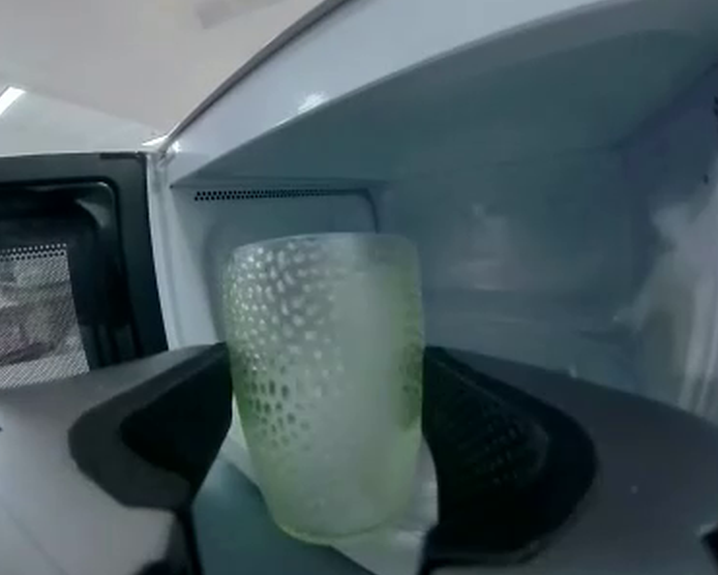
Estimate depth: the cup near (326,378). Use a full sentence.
The cup near (326,378) lies at roughly 80mm from the camera.
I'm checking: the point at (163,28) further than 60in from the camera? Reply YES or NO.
YES.
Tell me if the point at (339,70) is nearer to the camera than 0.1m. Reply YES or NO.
YES.
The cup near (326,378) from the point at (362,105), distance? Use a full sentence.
A straight line from the cup near (326,378) to the point at (362,105) would be 84mm long.
